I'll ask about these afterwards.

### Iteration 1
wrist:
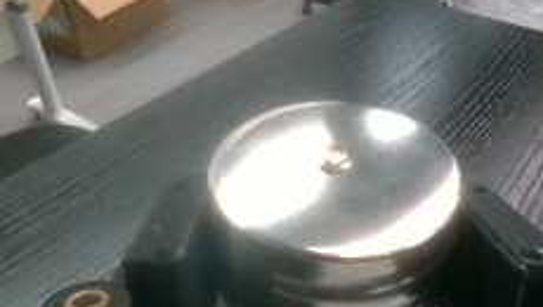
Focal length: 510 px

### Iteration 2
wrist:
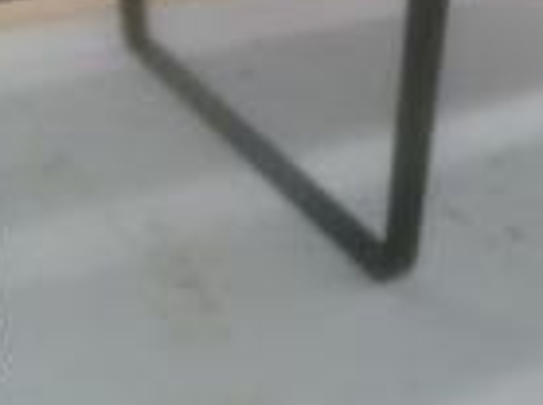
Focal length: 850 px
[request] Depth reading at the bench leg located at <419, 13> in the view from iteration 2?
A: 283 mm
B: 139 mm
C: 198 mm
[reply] C
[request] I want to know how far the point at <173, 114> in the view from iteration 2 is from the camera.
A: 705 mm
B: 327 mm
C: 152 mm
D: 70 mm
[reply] B
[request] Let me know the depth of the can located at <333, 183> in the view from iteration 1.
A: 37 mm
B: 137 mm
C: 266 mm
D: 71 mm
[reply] D
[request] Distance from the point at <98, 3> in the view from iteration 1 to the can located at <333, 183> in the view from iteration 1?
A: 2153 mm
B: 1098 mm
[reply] A
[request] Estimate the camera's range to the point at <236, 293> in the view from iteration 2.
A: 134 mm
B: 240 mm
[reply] B
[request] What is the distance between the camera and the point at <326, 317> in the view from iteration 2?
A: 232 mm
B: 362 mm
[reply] A
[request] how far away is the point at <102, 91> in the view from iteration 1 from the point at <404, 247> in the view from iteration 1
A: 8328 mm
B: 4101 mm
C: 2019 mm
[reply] C
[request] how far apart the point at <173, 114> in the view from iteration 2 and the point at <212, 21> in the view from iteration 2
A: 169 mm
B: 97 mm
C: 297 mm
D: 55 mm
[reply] B
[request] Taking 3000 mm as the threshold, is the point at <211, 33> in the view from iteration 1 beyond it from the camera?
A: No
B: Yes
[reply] A
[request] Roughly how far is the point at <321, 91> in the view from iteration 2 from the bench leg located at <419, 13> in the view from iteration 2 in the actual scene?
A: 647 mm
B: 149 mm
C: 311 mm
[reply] B
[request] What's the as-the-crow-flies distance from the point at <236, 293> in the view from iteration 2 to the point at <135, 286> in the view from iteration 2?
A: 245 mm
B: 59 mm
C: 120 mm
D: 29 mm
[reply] D
